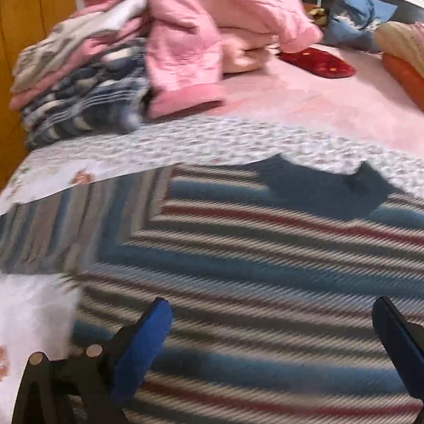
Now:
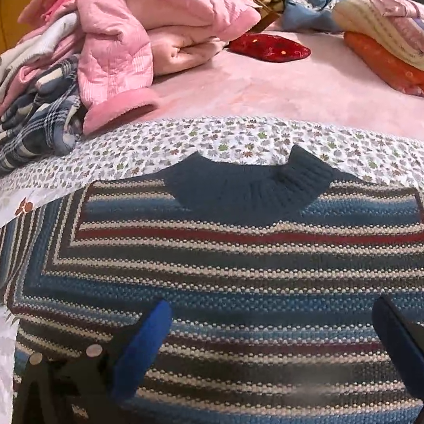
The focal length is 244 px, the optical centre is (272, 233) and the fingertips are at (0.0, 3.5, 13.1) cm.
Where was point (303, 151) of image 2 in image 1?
[370, 167]
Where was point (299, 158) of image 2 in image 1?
[366, 172]
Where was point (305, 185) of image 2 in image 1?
[369, 194]
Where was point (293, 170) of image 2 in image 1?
[360, 180]
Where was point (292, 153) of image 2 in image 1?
[360, 167]
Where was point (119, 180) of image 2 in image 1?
[207, 165]
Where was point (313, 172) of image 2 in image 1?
[375, 185]
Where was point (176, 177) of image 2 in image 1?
[264, 172]
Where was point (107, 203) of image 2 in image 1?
[195, 185]
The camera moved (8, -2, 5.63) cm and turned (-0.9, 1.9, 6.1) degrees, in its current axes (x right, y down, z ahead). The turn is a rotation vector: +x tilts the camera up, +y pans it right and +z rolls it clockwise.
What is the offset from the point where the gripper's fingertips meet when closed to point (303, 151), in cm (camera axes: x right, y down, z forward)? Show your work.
Match in image 1: (370, 167)
Lens distortion: too large to triangulate
Depth by eye ~ 25.9 cm
Right of the camera ~ 3.5 cm
Down from the camera ~ -9.0 cm
From the fingertips = (right, down, depth) - fingertips = (3.5, -9.0, 25.9) - (0.0, 3.5, 13.1) = (3.5, -12.5, 12.8) cm
Is that point where the fingertips would close? no
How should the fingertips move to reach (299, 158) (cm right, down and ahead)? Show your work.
Match in image 1: (366, 172)
Lens distortion: too large to triangulate
Depth by eye ~ 25.8 cm
Right of the camera ~ 3.0 cm
Down from the camera ~ -8.2 cm
From the fingertips = (right, down, depth) - fingertips = (3.0, -8.2, 25.8) - (0.0, 3.5, 13.1) = (3.0, -11.7, 12.7) cm
Is that point where the fingertips would close? no
